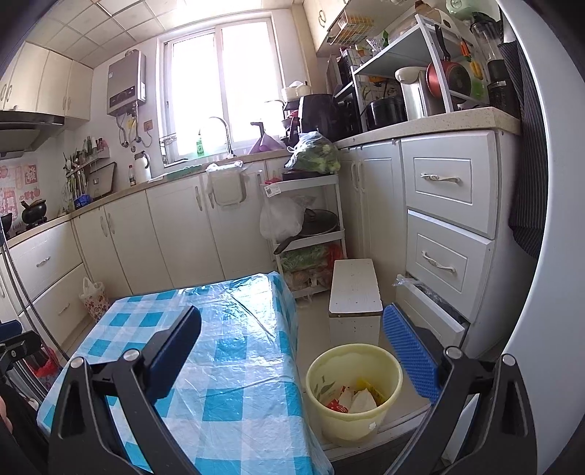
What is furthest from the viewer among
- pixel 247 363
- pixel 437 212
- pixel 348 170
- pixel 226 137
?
pixel 226 137

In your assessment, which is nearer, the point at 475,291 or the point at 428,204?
the point at 475,291

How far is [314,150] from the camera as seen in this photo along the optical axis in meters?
0.912

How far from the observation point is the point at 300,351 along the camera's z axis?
843mm

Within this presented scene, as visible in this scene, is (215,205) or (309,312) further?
(215,205)

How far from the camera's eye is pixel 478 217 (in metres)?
0.352

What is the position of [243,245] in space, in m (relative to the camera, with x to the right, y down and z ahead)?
(-0.281, 0.001, 1.281)

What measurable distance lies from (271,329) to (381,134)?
0.673 metres

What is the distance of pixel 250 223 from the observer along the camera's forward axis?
4.071 ft

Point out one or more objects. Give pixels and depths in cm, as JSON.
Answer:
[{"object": "worktop", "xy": [219, 365], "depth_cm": 30.0}]

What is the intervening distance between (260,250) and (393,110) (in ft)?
3.423

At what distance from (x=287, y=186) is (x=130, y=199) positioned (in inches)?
38.63

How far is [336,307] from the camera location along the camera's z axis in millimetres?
668

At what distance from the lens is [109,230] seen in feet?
3.677

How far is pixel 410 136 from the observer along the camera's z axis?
51.7 cm

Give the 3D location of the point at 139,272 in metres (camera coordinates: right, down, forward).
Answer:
(-1.025, 0.185, 1.249)

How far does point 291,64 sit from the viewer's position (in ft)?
4.712

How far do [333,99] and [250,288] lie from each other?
115.1 cm
